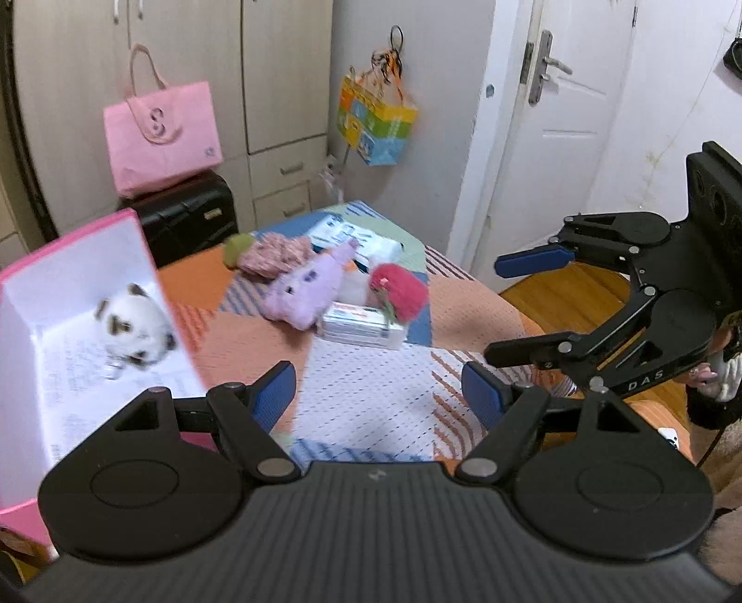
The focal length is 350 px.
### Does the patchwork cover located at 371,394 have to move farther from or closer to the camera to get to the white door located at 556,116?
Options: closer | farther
farther

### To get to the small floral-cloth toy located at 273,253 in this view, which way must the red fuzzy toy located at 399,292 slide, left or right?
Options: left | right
left

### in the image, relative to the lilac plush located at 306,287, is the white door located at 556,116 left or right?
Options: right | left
right

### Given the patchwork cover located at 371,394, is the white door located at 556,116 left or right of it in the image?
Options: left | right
right

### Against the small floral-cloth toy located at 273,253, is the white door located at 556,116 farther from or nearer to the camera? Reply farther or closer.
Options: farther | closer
farther

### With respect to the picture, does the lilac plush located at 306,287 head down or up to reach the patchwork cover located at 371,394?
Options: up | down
down

